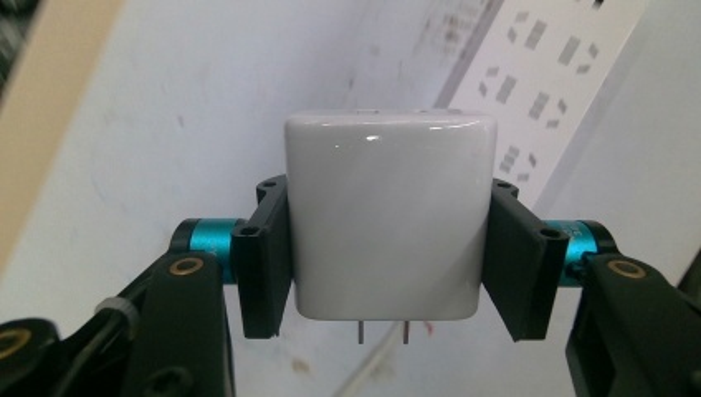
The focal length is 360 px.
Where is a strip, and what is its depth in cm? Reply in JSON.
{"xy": [548, 75], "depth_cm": 25.0}
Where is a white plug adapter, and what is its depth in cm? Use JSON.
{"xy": [389, 217], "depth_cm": 8.9}
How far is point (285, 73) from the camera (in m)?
0.30
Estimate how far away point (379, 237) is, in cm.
9.1
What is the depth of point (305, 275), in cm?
9.5
